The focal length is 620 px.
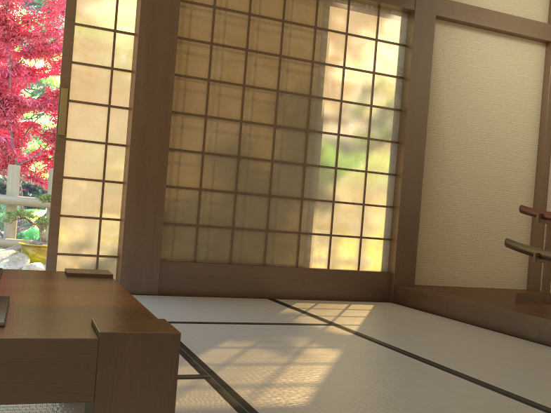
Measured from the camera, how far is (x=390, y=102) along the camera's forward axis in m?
4.81

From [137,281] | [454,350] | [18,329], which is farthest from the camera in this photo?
[137,281]

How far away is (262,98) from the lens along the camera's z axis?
14.5 feet

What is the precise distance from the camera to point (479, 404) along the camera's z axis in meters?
2.02

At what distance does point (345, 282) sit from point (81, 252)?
1.90 meters

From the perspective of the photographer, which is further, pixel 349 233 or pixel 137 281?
pixel 349 233

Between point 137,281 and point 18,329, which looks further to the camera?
point 137,281

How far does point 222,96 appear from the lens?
4309 millimetres

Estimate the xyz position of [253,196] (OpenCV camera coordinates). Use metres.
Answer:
(-0.15, -0.07, 4.40)

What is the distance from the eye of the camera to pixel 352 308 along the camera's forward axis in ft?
13.6

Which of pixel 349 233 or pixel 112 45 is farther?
pixel 349 233

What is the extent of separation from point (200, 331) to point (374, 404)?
1.18 m

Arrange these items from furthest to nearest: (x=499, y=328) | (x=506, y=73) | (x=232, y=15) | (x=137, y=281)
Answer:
(x=506, y=73) > (x=232, y=15) > (x=137, y=281) > (x=499, y=328)

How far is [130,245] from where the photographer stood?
399 centimetres

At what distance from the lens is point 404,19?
485 cm

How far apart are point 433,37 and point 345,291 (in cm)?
206

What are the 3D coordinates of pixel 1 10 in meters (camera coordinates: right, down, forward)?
(-2.63, -1.87, 5.96)

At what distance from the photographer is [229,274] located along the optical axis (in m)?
4.29

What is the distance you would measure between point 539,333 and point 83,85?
3.15m

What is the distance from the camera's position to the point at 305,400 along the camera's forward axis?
191 cm

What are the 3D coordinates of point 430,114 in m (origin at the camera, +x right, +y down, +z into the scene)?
(1.22, -0.72, 4.92)

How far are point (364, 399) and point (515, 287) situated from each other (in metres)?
3.71

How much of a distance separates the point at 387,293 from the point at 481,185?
48.1 inches
